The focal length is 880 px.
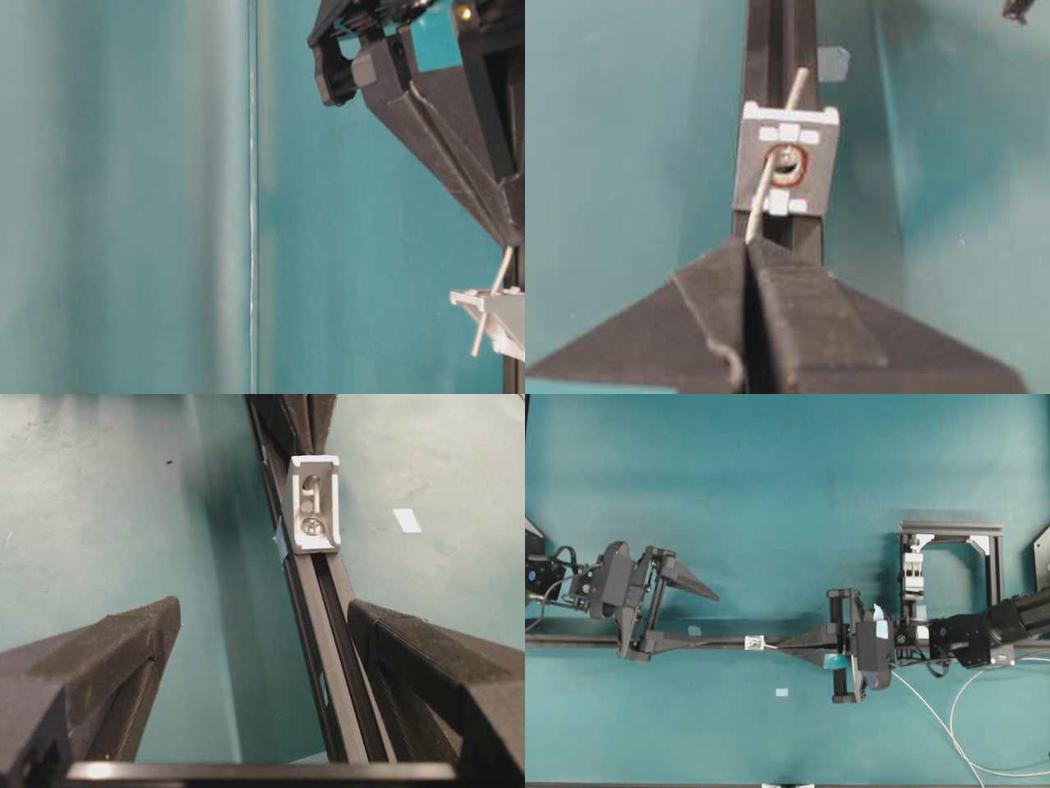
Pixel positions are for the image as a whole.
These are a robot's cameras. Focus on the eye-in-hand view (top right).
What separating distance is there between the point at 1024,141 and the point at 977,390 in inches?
7.90

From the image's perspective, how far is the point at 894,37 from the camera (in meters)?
0.298

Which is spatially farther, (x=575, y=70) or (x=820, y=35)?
(x=820, y=35)

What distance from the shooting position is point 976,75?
0.289m

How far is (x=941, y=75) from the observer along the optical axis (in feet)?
0.942

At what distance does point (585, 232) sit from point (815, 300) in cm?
12.8

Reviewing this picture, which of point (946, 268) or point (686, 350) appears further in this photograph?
point (946, 268)

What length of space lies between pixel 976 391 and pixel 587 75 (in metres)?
0.207

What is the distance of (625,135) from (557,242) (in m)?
0.043

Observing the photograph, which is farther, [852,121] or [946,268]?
[852,121]

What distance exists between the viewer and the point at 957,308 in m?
0.225

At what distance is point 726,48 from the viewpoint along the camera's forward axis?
0.917ft

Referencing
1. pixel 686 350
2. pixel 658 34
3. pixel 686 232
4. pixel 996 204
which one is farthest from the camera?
pixel 658 34

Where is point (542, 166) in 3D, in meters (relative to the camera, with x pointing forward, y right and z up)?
(0.237, -0.067, 0.009)

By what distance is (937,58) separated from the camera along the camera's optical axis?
0.292 m

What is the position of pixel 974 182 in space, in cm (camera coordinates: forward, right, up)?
(25.6, 5.4, 0.4)

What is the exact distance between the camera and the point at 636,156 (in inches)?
9.61

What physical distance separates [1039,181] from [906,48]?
65 millimetres

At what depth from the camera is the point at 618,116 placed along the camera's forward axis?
0.833ft

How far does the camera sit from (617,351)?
0.290 ft

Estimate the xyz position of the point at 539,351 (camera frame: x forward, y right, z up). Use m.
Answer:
(0.199, -0.058, -0.036)

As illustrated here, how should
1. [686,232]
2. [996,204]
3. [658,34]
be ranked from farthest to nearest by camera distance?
[658,34], [996,204], [686,232]

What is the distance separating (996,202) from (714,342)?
0.569 ft
